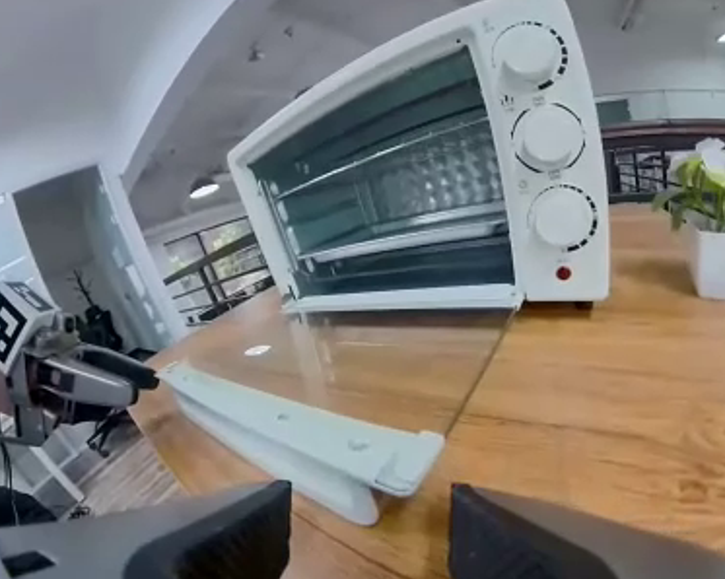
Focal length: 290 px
Operator: Quick one: depth of the surface at (319, 576), in cm? Format: JSON
Robot: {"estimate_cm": 9.7}
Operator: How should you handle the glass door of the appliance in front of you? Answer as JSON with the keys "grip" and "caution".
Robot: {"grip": "hold it by the white handle along its free edge", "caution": "swing it gently on its hinges and don't press down on the glass"}
Operator: How far away from the viewer does the oven seen at (426, 173) sit, in cm? Format: JSON
Robot: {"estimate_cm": 51.0}
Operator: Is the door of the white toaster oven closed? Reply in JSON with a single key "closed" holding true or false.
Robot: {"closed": false}
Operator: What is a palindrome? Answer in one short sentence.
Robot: A palindrome is a word or phrase that reads the same forwards and backwards.
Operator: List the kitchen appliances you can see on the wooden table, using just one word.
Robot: Oven
Operator: what is distance of the point seen at (308, 432) to the camera
[cm] Format: JSON
Robot: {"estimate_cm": 12.8}
